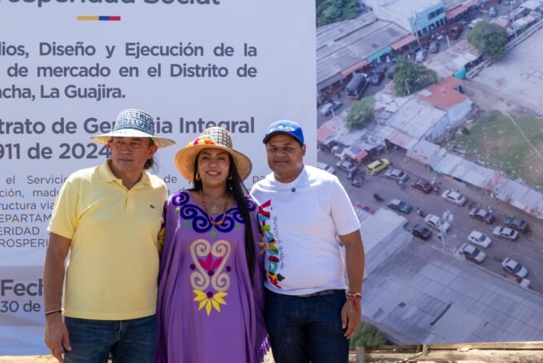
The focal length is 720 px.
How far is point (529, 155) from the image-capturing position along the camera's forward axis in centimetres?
459

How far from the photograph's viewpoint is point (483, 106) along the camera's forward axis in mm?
4672

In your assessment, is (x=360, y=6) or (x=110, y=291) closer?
(x=110, y=291)

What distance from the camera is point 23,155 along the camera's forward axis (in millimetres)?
4639

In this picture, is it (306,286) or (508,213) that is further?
(508,213)

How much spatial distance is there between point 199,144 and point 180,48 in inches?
75.4

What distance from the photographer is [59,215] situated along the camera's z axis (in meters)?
2.75

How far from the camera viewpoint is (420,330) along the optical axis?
4.59 m

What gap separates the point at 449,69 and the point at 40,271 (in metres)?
2.96

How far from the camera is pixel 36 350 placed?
4.68 metres

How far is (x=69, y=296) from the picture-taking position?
283 centimetres

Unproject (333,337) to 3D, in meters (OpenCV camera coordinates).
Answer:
(0.25, 0.63, 2.92)

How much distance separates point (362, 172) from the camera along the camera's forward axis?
466 centimetres

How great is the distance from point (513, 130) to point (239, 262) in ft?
8.38

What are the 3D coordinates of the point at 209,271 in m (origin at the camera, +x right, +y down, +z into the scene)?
(-0.24, 0.35, 2.83)

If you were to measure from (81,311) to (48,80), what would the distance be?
7.42 feet

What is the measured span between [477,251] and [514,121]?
0.89 metres

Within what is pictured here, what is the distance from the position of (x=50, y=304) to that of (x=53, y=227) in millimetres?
299

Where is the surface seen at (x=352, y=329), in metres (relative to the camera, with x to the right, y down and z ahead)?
(0.33, 0.60, 2.94)

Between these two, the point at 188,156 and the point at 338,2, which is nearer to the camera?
the point at 188,156

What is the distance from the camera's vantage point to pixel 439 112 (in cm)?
468
